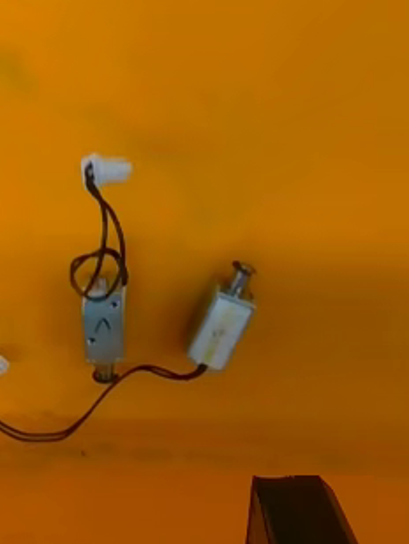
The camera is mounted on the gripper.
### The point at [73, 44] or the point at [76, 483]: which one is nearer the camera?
The point at [73, 44].

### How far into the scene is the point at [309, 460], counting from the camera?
202 millimetres.

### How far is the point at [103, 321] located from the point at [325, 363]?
63 millimetres.

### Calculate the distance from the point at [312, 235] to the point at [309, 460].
64 millimetres.

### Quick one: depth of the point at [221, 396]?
198 millimetres.

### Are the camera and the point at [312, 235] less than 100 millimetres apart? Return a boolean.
False

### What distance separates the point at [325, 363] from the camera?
197 millimetres.

